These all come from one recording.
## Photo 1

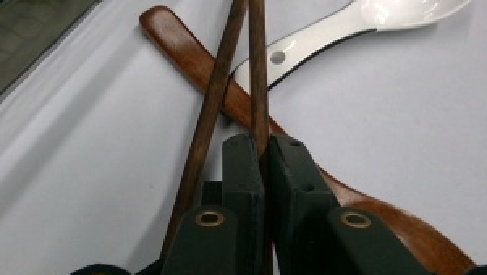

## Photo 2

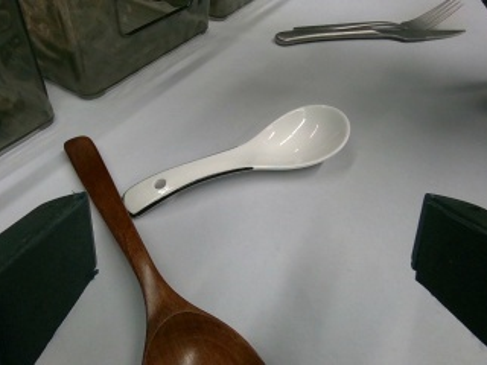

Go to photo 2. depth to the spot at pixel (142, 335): 12.5 cm
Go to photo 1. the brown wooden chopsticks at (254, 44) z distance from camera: 11.9 cm
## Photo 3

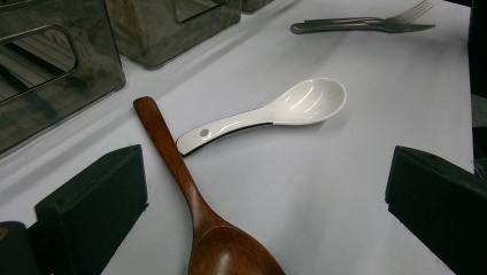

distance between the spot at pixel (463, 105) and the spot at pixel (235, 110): 22.3 cm
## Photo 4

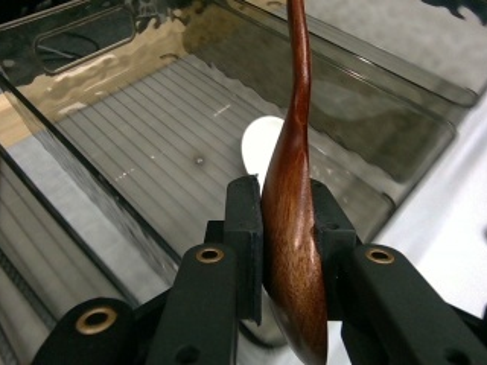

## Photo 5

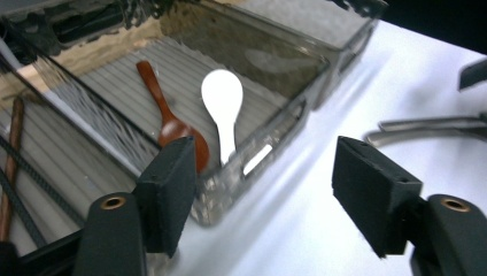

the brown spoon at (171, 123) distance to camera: 23.1 cm
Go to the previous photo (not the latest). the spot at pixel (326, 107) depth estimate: 24.1 cm
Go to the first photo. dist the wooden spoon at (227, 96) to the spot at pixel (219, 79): 0.8 cm
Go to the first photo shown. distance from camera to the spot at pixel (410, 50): 17.0 cm
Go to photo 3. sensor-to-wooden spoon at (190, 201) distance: 13.3 cm
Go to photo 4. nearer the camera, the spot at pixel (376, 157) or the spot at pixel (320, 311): the spot at pixel (320, 311)
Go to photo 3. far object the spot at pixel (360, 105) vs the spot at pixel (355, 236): the spot at pixel (360, 105)
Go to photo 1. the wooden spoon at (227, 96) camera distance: 13.8 cm
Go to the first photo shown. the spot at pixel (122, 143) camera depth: 13.2 cm
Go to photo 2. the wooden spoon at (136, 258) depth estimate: 13.4 cm
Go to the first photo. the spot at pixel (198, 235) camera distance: 6.4 cm
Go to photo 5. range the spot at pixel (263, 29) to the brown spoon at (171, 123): 12.6 cm
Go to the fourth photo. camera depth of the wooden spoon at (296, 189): 7.8 cm
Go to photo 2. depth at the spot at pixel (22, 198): 15.8 cm
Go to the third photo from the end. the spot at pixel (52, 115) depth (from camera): 16.5 cm
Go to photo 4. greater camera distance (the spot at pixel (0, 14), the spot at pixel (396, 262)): the spot at pixel (0, 14)
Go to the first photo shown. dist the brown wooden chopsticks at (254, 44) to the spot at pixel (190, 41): 4.2 cm
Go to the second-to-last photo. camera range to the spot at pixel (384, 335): 5.2 cm
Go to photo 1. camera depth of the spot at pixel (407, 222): 11.7 cm
